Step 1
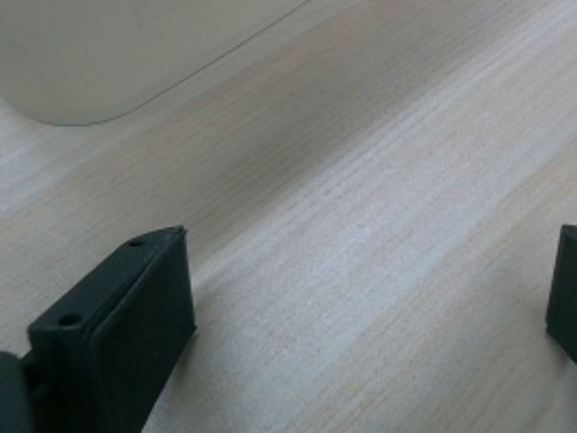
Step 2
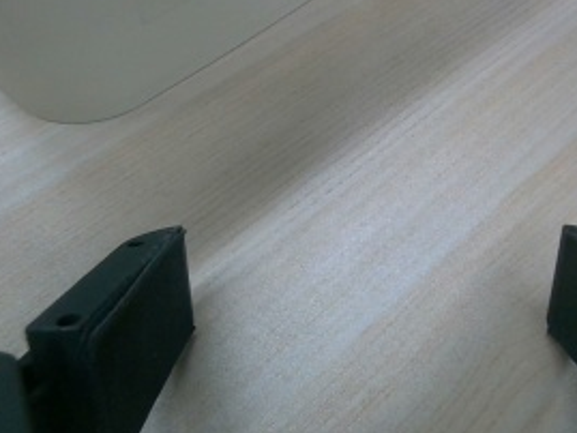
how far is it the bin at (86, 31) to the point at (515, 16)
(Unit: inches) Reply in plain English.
The 3D distance between the bin at (86, 31) and the point at (515, 16) comes to 5.1 inches.

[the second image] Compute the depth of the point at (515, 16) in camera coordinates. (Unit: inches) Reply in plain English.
Relative to the camera, the point at (515, 16) sits at a depth of 5.9 inches.

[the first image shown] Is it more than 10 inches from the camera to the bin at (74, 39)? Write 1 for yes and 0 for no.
0

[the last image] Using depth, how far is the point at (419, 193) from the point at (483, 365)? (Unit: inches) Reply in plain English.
Measured point to point, the point at (419, 193) and the point at (483, 365) are 1.8 inches apart.

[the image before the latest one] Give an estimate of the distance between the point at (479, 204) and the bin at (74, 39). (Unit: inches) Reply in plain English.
distance from the point at (479, 204) to the bin at (74, 39) is roughly 4.2 inches

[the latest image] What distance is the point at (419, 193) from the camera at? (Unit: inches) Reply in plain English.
The range from the camera to the point at (419, 193) is 4.7 inches.

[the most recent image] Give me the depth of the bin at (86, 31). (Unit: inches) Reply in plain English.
The bin at (86, 31) has a depth from the camera of 4.5 inches.

